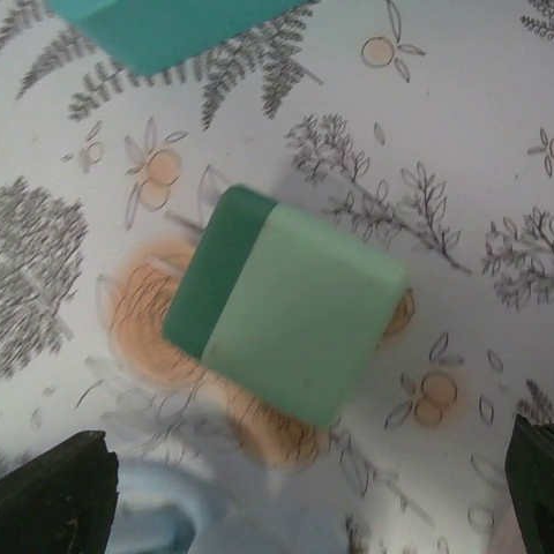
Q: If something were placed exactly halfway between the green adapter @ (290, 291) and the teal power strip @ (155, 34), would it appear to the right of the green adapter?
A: no
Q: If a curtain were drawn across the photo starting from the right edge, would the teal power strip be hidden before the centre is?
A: no
